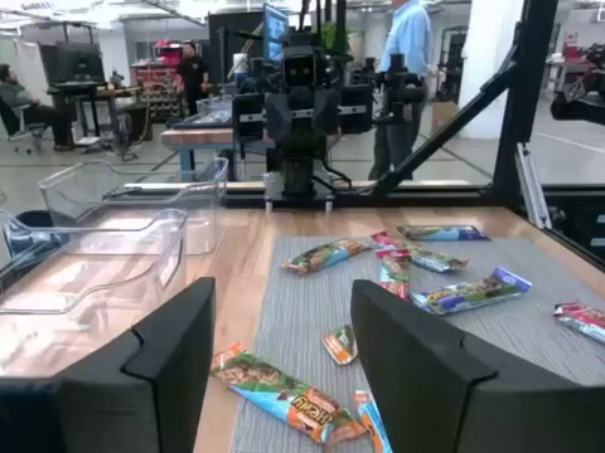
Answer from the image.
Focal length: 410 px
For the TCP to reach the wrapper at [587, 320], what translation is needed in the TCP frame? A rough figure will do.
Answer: 12 inches to the right, 6 inches down and 9 inches forward
